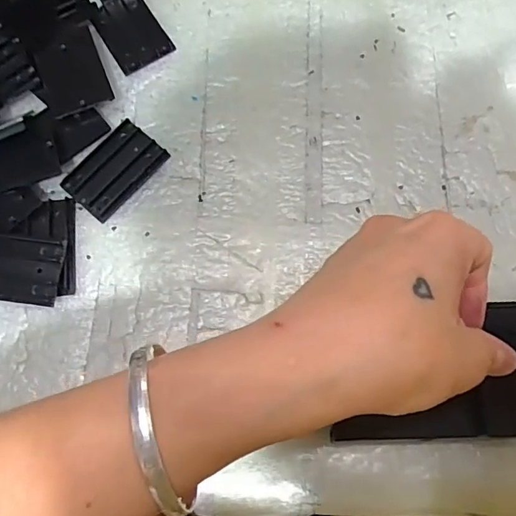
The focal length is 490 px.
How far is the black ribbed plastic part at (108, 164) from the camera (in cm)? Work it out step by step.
Edges: (148, 136), (80, 205)
Real size ≈ 5.5 cm
Apparent size = sqrt((148 - 80)^2 + (205 - 136)^2) = 97 px
Depth = focal length * real size / apparent size = 490 * 5.5 / 97 = 27.8 cm
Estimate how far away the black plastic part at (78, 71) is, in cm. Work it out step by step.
Edges: (64, 33), (91, 105)
Real size ≈ 4.6 cm
Apparent size = sqrt((91 - 64)^2 + (105 - 33)^2) = 77 px
Depth = focal length * real size / apparent size = 490 * 4.6 / 77 = 29.3 cm
